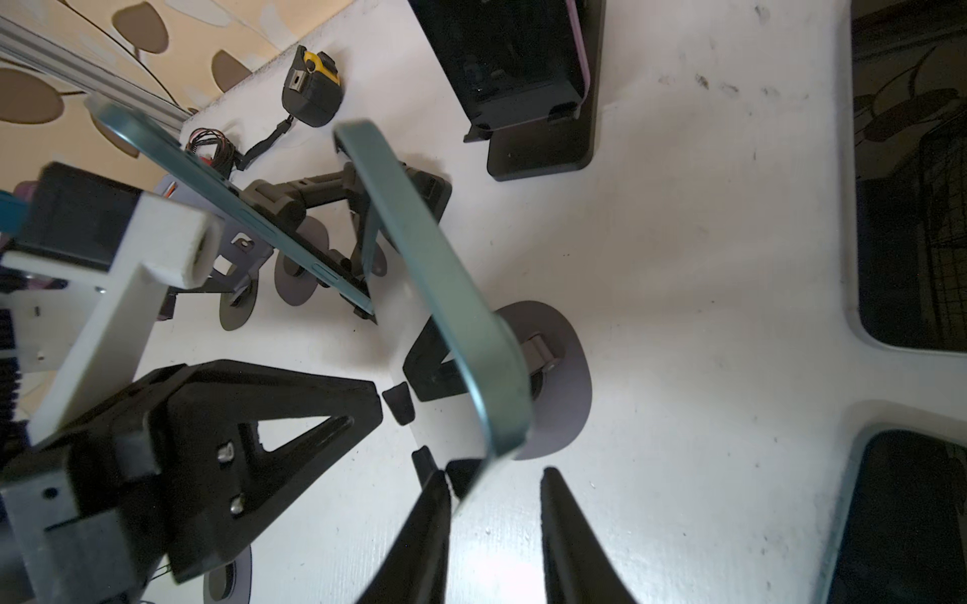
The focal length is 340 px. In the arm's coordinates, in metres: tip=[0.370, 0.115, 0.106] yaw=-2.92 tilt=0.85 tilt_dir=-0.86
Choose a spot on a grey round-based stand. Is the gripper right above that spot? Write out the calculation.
Grey round-based stand: at (562, 403)
Going straight down, the gripper lands at: (581, 439)
Error right in the image ≈ -0.009 m
Error up in the image ≈ 0.016 m
Image right, in the arm's axes = (cos(yaw), sin(yaw)) = (cos(-2.92), sin(-2.92)) = (-0.976, -0.220)
Image up, in the arm's axes = (-sin(yaw), cos(yaw)) = (0.220, -0.976)
Move = error right × image right + error up × image up = -0.009 × (-0.976, -0.220) + 0.016 × (0.220, -0.976) = (0.012, -0.014) m
Target = tip + move = (0.370, 0.115) + (0.012, -0.014) = (0.382, 0.101) m
Length of the move = √(0.012² + (-0.014)²) = 0.018 m
Lined up (within 0.02 m)? 0.018 < 0.02, so yes
